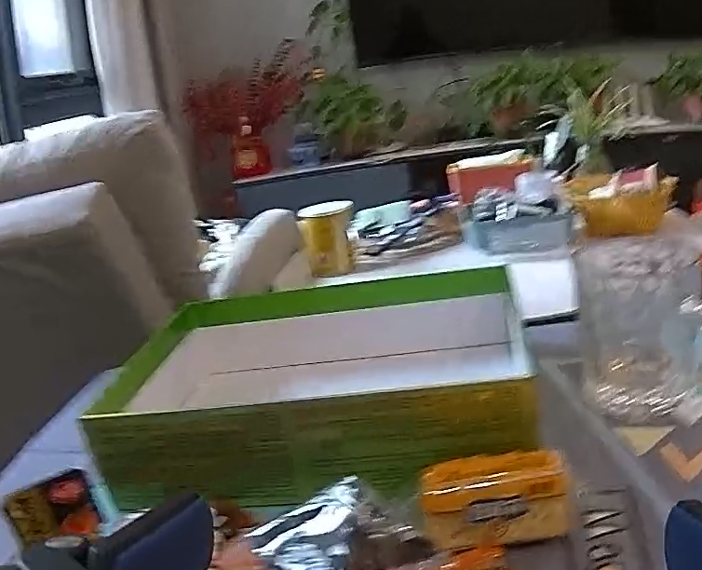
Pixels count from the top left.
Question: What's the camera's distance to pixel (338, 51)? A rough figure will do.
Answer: About 2.6 m.

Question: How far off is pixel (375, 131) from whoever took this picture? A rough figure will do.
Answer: About 2.6 m.

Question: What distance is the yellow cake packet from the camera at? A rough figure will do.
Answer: About 0.3 m.

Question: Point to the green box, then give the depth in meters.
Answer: (312, 435), 0.3 m

